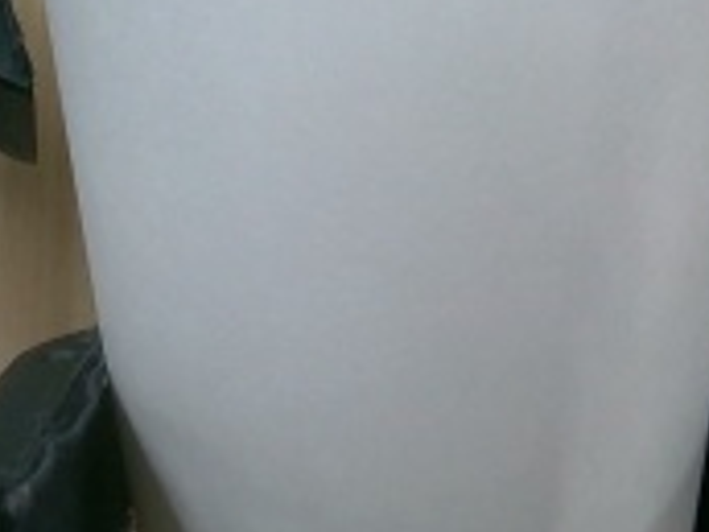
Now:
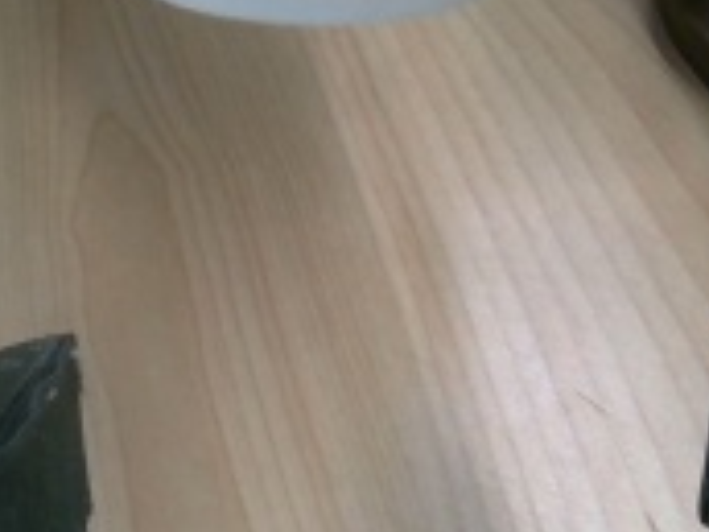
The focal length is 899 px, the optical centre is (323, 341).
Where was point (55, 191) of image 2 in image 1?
hidden
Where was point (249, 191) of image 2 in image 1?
hidden
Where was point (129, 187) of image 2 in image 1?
hidden
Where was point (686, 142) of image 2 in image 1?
out of view
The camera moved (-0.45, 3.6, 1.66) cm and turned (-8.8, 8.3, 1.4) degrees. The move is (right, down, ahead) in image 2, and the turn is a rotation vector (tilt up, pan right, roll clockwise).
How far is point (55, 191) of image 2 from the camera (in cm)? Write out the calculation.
In image 1: hidden, so can't triangulate
Estimated depth ≈ 20.3 cm
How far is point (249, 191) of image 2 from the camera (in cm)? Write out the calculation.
In image 1: hidden, so can't triangulate
Estimated depth ≈ 20.0 cm
